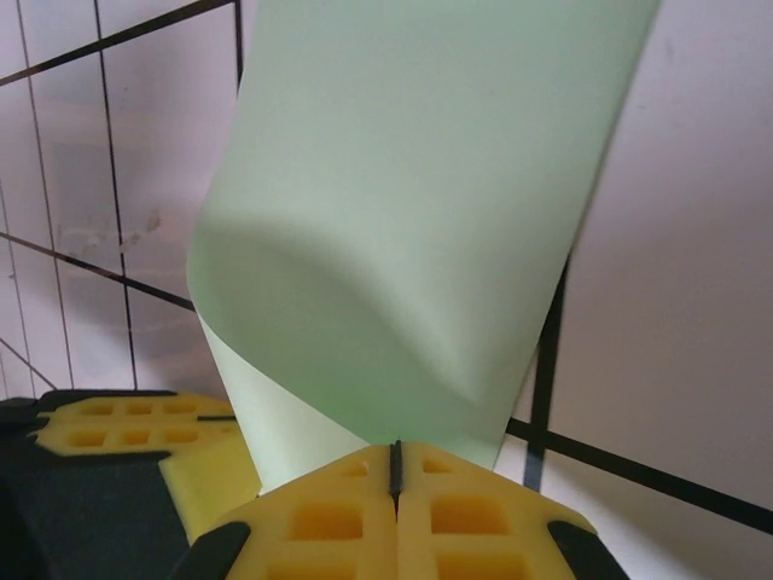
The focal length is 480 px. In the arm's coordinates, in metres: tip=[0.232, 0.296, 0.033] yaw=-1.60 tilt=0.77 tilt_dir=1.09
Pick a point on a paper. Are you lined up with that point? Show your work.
Paper: at (411, 218)
Where the gripper would land, going straight down: (445, 441)
Offset right in the image ≈ -0.011 m
Offset up in the image ≈ 0.049 m
Image right, in the arm's axes = (cos(yaw), sin(yaw)) = (cos(-1.60), sin(-1.60)) = (-0.029, -1.000)
Image up, in the arm's axes = (-sin(yaw), cos(yaw)) = (1.000, -0.029)
Move = offset right · image right + offset up · image up = -0.011 · (-0.029, -1.000) + 0.049 · (1.000, -0.029) = (0.049, 0.010) m
Target = tip + move = (0.232, 0.296) + (0.049, 0.010) = (0.281, 0.306) m
Distance to move = √(0.049² + 0.010²) = 0.050 m
Lined up (within 0.02 m)? 0.050 ≥ 0.02, so no
